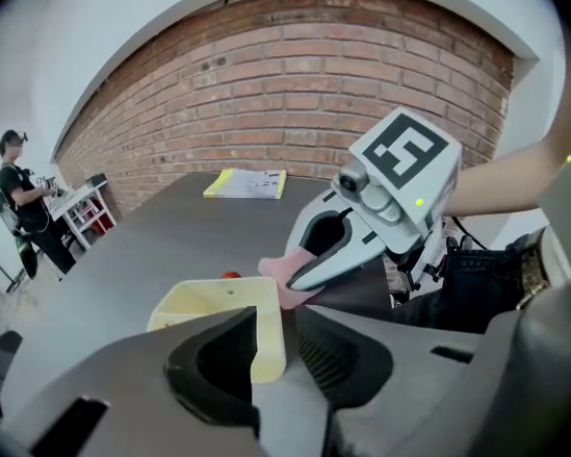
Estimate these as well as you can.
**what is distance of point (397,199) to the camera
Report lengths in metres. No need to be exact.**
Approx. 0.10 m

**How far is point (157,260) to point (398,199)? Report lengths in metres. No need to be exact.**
Approx. 0.42 m

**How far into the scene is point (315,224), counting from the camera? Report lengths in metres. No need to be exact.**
Approx. 0.17 m

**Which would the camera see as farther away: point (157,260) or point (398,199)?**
Point (157,260)

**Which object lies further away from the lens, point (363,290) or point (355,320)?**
Point (363,290)

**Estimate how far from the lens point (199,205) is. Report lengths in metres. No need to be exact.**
Approx. 0.45 m

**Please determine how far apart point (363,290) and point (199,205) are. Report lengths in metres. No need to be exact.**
Approx. 0.49 m

